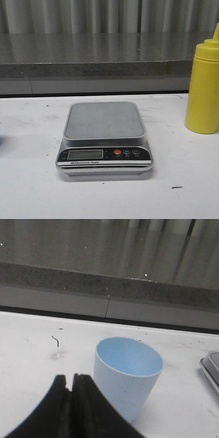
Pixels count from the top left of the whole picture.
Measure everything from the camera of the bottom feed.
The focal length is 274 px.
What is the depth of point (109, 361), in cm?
34.7
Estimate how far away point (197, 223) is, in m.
1.086
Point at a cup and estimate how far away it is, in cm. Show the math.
Location: (128, 377)
Opposite edges: (94, 359), (151, 390)
Size in pixels = sqrt((151 - 94)^2 + (390 - 359)^2) = 65 px
Actual size ≈ 6.9 cm
Distance from the camera = focal length * actual size / size in pixels = 274 * 6.9 / 65 = 29.1 cm
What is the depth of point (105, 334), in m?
0.510
